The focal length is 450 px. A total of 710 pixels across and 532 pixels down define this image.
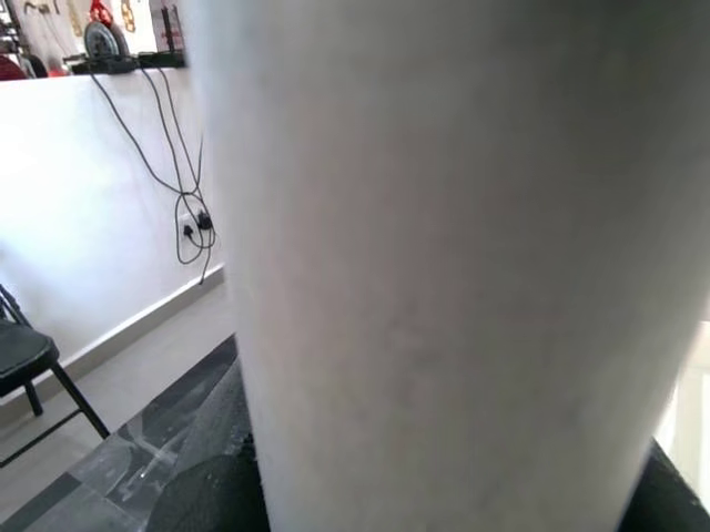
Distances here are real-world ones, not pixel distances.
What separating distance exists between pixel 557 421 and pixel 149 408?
0.829 ft

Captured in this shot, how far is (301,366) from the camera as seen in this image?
55mm

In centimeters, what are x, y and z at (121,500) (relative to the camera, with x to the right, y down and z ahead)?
(-10.9, 10.9, 20.5)

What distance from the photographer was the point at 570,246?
43 millimetres

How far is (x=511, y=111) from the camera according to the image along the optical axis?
0.039 m

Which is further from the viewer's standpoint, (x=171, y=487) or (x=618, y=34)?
(x=171, y=487)

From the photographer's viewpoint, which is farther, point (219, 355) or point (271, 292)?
point (219, 355)

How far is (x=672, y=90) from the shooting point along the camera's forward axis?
0.038m

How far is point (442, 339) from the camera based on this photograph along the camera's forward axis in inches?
1.91

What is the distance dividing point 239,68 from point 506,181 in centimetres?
2.8

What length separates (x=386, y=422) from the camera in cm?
5.4

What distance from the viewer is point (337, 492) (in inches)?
2.36

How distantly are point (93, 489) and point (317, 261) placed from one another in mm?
228

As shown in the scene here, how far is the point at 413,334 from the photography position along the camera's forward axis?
0.049 metres

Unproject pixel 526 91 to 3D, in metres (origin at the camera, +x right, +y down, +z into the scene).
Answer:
(0.014, -0.015, 0.038)

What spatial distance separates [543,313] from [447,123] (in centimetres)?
2.1

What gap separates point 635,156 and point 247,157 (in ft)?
0.123

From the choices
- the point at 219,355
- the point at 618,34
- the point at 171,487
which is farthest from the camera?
the point at 219,355

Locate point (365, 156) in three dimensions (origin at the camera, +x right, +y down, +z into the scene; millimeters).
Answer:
(1, -10, 43)

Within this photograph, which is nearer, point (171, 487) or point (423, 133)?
point (423, 133)

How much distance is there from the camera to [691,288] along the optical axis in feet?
0.161

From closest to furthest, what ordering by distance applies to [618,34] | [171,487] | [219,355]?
[618,34] → [171,487] → [219,355]
